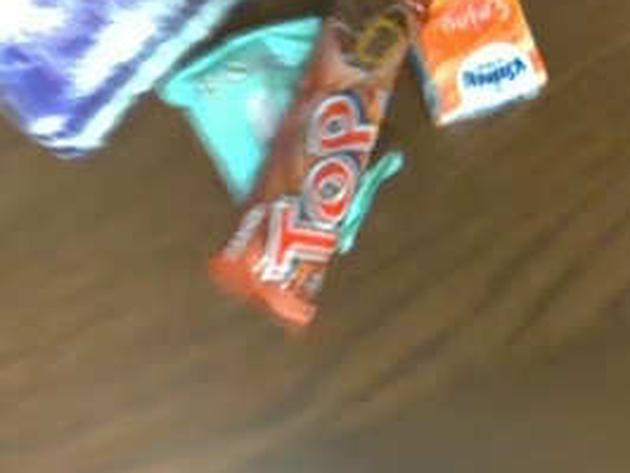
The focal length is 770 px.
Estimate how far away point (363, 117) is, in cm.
33.6
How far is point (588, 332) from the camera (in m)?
0.37
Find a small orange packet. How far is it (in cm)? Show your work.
Location: (481, 67)
Opposite edges: (417, 54), (525, 17)
Span in the image = sqrt((525 - 417)**2 + (54 - 17)**2) = 114 px
True span ~ 5.3 cm
Distance from the camera = focal length * true span / span in the image = 770 * 5.3 / 114 = 35.8 cm
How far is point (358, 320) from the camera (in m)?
0.37
